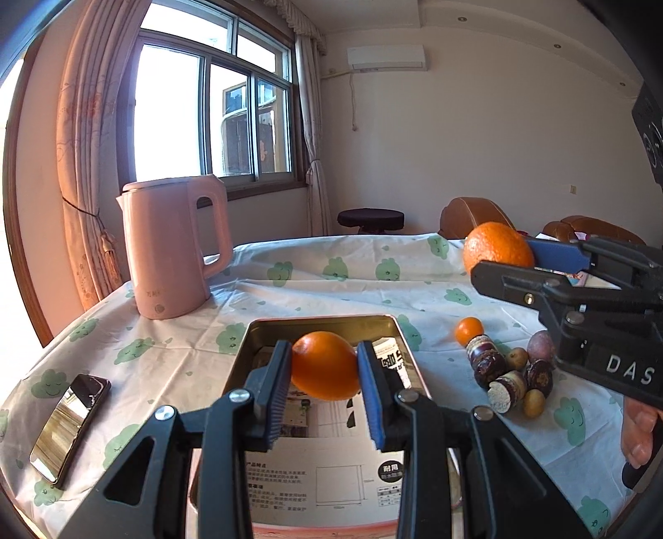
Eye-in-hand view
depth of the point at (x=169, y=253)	32.7 centimeters
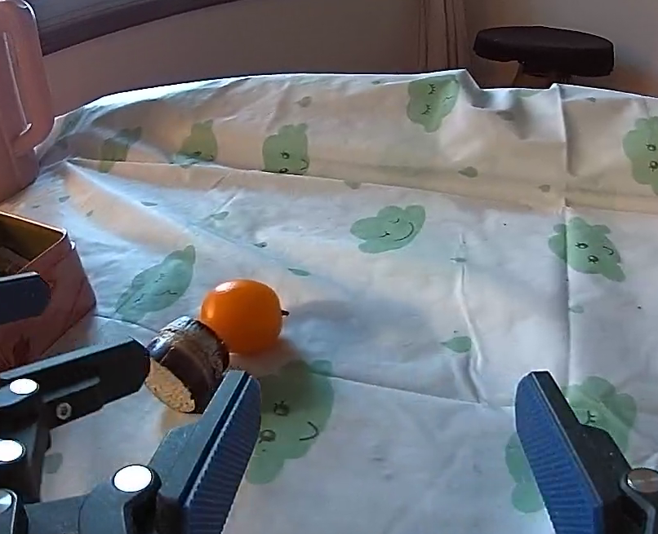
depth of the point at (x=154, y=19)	124.0 centimeters
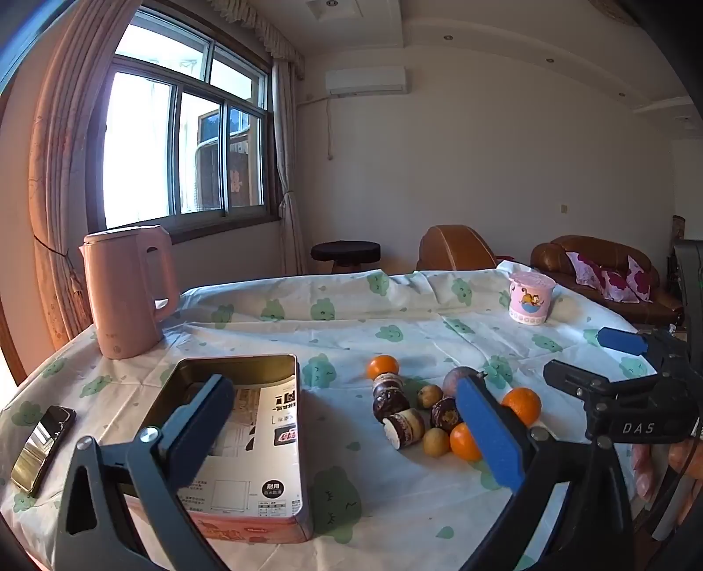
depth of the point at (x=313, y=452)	21.5 centimeters
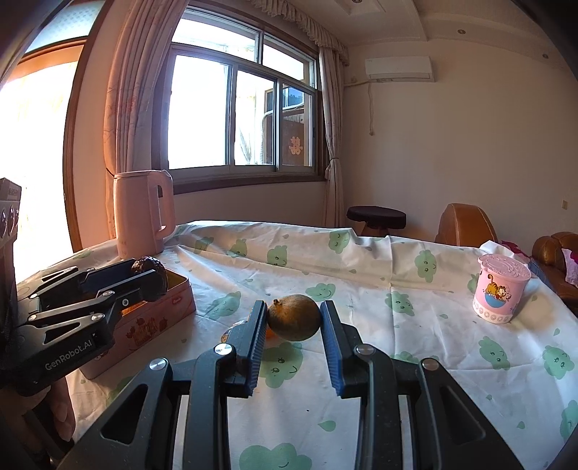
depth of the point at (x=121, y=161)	77.6 centimeters
